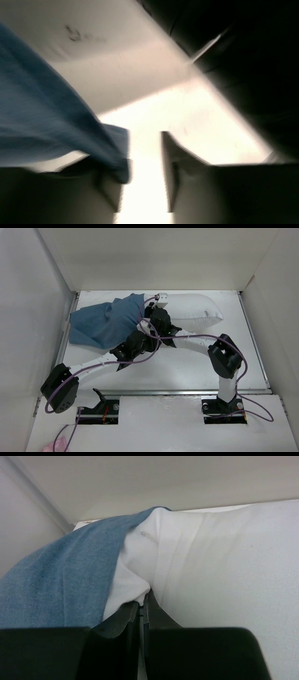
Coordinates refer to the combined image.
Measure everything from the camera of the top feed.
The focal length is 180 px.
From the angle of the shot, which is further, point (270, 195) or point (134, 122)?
point (134, 122)

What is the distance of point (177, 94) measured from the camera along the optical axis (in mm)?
349

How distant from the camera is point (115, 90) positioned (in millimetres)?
295

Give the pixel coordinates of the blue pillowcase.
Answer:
[42,112]

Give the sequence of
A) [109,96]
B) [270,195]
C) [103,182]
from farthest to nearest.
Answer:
[109,96], [103,182], [270,195]

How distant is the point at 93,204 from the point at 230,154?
1.205 ft

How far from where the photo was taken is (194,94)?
36.9 centimetres

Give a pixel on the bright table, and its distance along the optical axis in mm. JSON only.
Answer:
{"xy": [205, 121], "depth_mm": 368}

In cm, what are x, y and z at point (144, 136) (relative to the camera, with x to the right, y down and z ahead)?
(-1.0, 3.6, 30.2)

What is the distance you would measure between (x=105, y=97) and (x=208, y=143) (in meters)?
0.215

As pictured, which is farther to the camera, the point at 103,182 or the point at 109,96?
the point at 109,96

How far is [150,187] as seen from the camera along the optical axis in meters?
0.289

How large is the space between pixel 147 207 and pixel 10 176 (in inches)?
11.04

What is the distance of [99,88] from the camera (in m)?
0.284

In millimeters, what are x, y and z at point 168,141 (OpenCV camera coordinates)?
(11, 17, 119)

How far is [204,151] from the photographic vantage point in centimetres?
35.1

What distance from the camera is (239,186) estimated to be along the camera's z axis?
3.2cm

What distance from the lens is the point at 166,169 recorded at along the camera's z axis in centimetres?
12.0

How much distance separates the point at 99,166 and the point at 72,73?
0.754ft
